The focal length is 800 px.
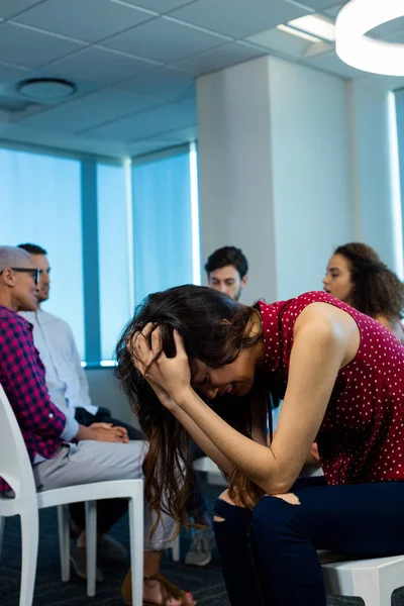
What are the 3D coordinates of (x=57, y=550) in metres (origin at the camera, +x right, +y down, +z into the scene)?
(-0.67, 1.14, 3.69)

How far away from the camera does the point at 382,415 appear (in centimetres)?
157

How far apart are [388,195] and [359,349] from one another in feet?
14.6

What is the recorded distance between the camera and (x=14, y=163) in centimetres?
714

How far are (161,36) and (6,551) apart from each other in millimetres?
3028

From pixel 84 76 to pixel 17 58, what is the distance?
545 millimetres

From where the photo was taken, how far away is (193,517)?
11.3 feet

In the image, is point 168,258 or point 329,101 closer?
point 329,101

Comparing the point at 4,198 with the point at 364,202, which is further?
the point at 4,198

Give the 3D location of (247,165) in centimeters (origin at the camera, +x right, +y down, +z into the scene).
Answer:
(31, -92, 533)

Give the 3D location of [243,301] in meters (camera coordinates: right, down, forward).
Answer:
(0.28, -0.01, 5.45)

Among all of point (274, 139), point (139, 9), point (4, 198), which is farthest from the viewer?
point (4, 198)

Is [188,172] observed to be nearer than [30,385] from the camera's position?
No

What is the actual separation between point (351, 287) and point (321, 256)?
6.39 ft

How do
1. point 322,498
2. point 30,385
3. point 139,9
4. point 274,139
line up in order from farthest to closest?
point 274,139 → point 139,9 → point 30,385 → point 322,498

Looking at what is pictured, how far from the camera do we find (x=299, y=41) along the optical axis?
5.17 metres

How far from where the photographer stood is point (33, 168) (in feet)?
23.9

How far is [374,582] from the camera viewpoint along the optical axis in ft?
4.86

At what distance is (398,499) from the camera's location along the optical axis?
151 cm

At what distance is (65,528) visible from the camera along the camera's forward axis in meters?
3.18

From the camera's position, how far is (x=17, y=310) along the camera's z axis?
123 inches

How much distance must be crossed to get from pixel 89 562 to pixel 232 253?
77.8 inches

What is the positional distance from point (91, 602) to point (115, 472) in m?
0.52
